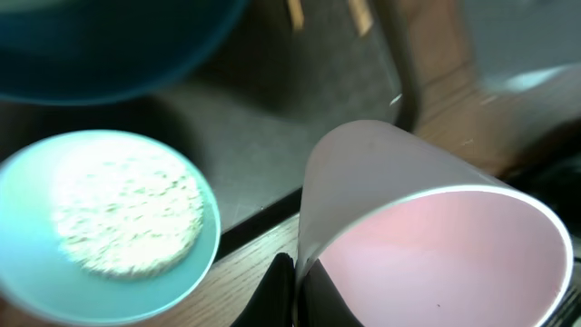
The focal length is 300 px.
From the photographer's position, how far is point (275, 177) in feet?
0.758

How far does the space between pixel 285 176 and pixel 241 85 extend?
0.250 feet

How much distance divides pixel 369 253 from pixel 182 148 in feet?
0.467

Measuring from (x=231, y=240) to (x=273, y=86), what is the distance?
0.405 feet

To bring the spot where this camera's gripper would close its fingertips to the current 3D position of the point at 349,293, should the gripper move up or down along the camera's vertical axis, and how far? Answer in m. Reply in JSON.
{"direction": "down", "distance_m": 0.021}

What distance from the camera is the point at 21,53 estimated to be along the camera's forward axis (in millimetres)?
159

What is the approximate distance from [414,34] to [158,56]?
189 mm

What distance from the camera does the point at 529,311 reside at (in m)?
0.092

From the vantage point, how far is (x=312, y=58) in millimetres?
214

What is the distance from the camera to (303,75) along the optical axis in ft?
0.709

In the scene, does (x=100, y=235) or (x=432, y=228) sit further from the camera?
(x=100, y=235)

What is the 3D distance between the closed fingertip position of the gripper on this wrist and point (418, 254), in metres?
0.065

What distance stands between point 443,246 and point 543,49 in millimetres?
178

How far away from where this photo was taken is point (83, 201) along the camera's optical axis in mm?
184

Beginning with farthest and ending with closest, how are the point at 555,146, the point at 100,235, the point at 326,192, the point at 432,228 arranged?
the point at 555,146 → the point at 100,235 → the point at 432,228 → the point at 326,192

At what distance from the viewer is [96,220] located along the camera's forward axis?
0.192m

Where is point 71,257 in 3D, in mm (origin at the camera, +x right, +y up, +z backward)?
(-146, -62, -192)

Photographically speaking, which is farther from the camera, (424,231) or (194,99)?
(194,99)

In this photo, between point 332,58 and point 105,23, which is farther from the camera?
point 332,58

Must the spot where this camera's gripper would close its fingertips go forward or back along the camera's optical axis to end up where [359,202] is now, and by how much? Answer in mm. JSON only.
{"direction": "back", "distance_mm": 18}

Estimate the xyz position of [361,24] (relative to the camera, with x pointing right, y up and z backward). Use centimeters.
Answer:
(5.1, 10.3, -21.8)

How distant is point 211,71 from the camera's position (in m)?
0.198

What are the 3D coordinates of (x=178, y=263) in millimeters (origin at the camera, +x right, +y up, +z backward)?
(-81, -71, -208)

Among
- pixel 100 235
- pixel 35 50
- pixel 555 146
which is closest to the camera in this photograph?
pixel 35 50

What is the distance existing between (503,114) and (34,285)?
38.7 cm

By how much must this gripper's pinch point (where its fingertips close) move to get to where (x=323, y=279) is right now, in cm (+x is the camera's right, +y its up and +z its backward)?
(0.8, 0.6, 2.5)

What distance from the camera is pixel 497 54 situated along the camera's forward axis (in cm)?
23.1
